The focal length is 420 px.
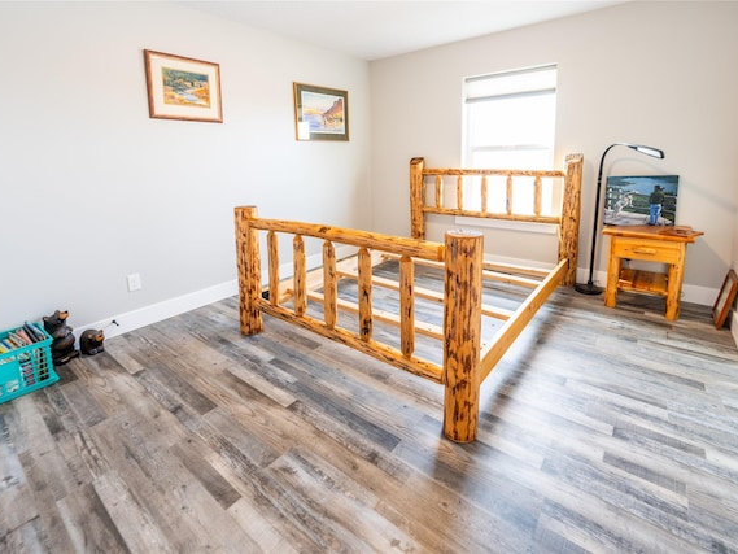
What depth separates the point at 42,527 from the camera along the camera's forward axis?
1.40 meters

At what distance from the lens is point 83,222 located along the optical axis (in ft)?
8.81

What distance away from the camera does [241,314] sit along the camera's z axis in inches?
111

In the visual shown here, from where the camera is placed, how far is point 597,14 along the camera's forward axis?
324 centimetres

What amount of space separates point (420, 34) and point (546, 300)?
2.58 m

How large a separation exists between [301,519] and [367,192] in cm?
399

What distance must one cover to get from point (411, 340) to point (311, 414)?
1.91 ft

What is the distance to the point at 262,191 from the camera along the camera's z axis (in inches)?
148

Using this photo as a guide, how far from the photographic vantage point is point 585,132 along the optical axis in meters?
3.46

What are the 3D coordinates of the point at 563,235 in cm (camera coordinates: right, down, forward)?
(169, -36, 359)

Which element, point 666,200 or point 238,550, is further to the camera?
point 666,200

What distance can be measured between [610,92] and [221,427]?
3630 millimetres

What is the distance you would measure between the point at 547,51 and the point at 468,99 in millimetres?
821

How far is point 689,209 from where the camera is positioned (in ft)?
10.2

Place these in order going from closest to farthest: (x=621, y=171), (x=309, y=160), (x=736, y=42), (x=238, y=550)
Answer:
(x=238, y=550), (x=736, y=42), (x=621, y=171), (x=309, y=160)

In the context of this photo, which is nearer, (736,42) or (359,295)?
(359,295)

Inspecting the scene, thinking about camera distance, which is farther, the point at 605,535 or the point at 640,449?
the point at 640,449

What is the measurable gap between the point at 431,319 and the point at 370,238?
4.18ft

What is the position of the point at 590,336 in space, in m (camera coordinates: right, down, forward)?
(1.43, 0.38, 2.66)

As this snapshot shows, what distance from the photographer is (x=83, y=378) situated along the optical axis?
2346 mm

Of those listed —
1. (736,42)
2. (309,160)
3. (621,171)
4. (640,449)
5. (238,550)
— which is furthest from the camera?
(309,160)

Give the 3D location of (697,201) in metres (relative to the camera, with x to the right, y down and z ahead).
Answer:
(2.44, -0.56, 3.06)

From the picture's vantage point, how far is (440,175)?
435 cm
